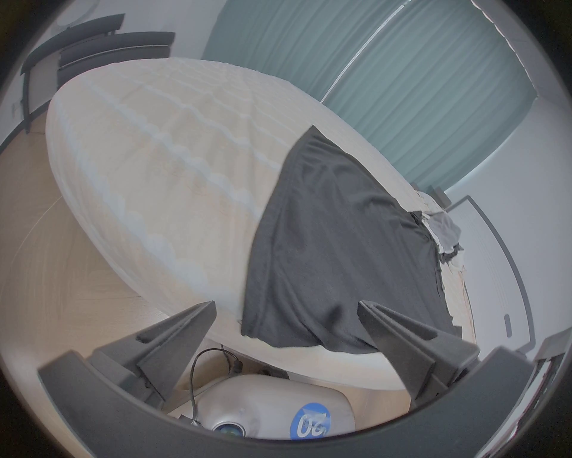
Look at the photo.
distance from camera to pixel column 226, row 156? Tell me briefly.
Relative to the camera, pixel column 226, row 156 sits at a depth of 153 millimetres.

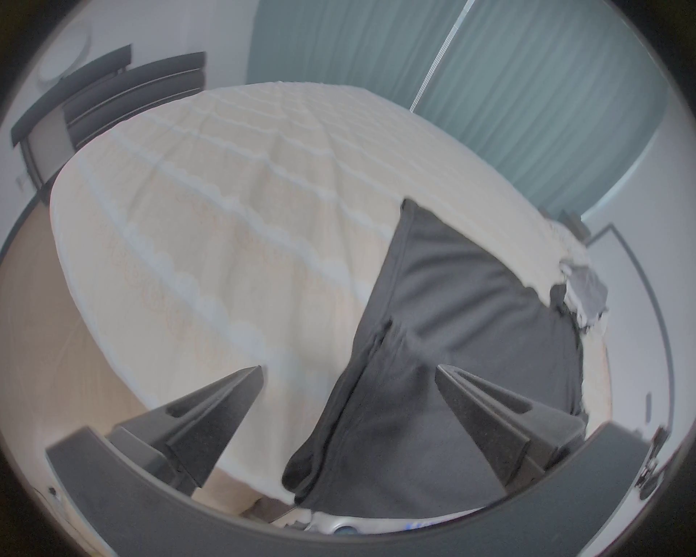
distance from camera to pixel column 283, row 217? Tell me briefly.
Relative to the camera, pixel column 283, row 217 sits at a depth of 158 millimetres.

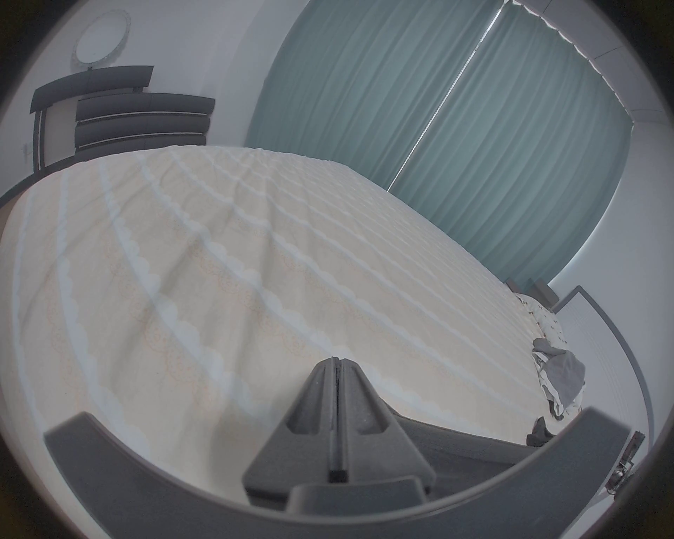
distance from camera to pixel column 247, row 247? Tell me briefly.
Relative to the camera, pixel column 247, row 247 sits at a depth of 195 millimetres.

